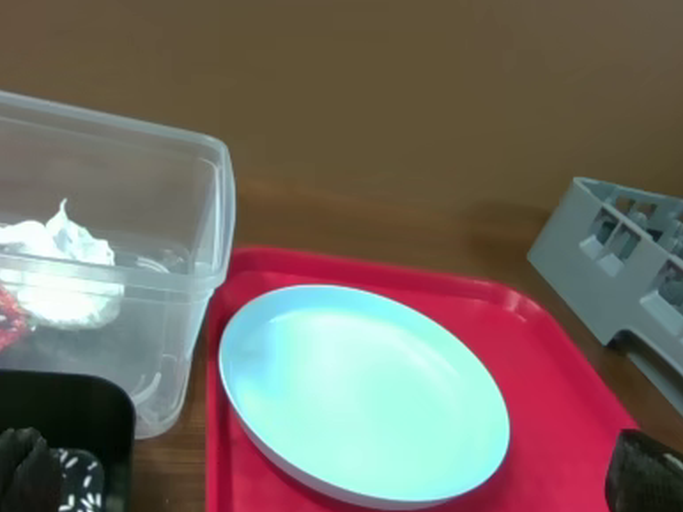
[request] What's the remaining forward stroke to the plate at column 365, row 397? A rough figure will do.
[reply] 9 inches
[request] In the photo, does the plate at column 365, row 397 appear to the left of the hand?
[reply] no
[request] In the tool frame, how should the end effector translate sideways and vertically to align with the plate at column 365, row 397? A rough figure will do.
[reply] right by 1 inch / down by 7 inches
